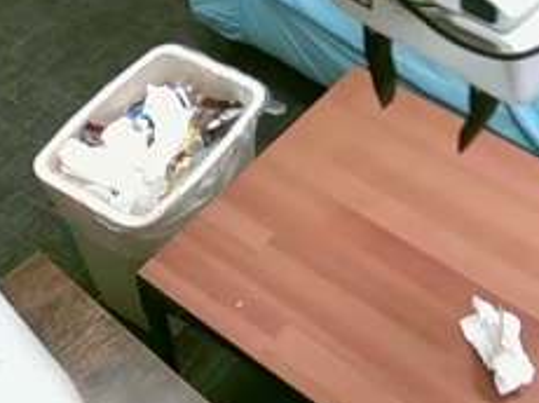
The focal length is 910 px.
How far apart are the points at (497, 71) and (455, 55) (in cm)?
3.9
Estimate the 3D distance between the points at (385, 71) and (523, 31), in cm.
17.7
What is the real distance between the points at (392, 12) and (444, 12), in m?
0.054
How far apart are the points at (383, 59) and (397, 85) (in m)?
0.042
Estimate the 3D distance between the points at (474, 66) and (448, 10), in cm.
4.9
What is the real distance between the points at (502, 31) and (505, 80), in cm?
5.3
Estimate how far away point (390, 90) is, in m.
0.822
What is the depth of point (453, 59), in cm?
71.4
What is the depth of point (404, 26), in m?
0.736
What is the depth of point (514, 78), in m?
0.674
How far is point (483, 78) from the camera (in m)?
0.701
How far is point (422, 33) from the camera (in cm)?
72.4
